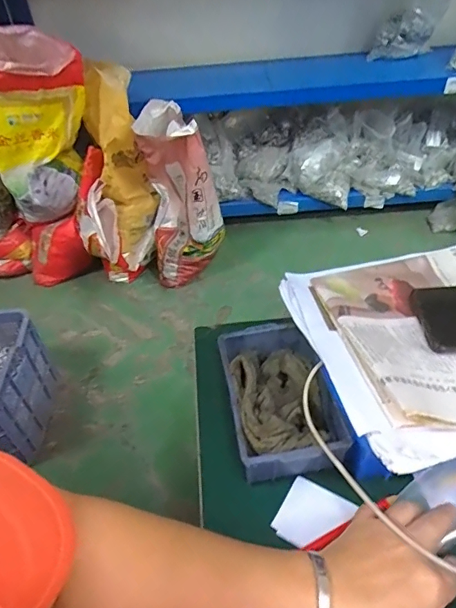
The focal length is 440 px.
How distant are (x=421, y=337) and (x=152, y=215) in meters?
1.47

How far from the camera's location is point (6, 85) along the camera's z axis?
167.7 cm

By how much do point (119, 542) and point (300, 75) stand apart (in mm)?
1885

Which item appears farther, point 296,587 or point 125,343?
point 125,343

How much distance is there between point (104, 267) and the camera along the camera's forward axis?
1.86 metres

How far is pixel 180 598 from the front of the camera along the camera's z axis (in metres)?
0.27

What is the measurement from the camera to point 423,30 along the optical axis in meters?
1.56

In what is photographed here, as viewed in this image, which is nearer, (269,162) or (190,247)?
(190,247)

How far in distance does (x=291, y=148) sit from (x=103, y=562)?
5.837 feet

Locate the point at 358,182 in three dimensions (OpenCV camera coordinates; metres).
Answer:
(0.537, -0.500, 1.826)

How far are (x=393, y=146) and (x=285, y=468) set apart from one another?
168.6 cm

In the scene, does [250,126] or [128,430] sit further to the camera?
[250,126]

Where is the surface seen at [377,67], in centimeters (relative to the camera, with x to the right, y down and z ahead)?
(57.8, -91.5, 171.2)

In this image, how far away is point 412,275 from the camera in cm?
44.7

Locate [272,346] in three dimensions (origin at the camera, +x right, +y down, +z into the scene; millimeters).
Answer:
(49, 46, 484)

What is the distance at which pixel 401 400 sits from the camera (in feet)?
1.00

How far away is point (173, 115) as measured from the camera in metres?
1.47

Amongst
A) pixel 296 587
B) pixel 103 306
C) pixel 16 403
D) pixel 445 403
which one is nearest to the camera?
pixel 296 587

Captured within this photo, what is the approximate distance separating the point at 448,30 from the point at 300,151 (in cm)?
63.1

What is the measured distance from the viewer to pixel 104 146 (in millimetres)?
1498

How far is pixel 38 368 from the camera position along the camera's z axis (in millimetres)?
1339

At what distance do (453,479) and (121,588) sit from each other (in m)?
0.29

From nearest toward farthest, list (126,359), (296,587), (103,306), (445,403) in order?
(296,587), (445,403), (126,359), (103,306)
